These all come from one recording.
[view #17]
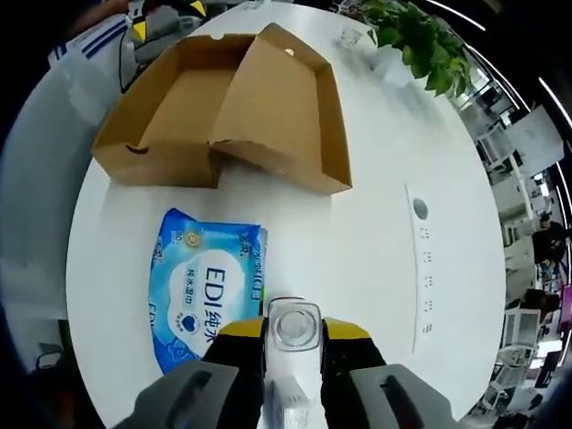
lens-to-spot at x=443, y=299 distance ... 246 mm.
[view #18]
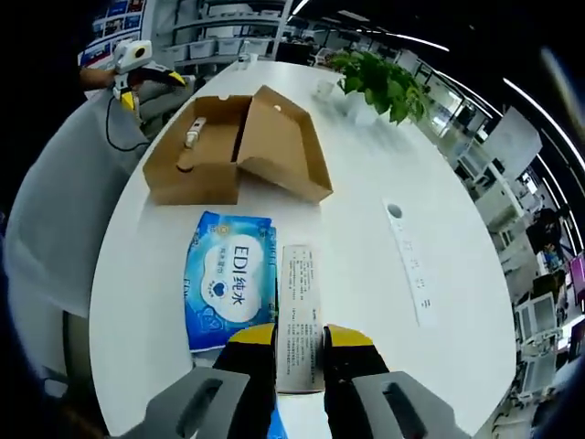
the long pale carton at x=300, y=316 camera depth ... 116 mm.
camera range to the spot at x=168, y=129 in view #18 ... 254 mm.
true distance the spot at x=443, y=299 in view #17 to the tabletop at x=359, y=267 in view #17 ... 215 mm.
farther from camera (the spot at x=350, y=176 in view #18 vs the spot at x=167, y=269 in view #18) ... The spot at x=350, y=176 in view #18.
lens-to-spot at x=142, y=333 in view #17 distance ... 154 mm.
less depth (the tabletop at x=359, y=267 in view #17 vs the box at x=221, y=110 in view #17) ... The box.
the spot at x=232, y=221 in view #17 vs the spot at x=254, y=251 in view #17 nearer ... The spot at x=254, y=251 in view #17.
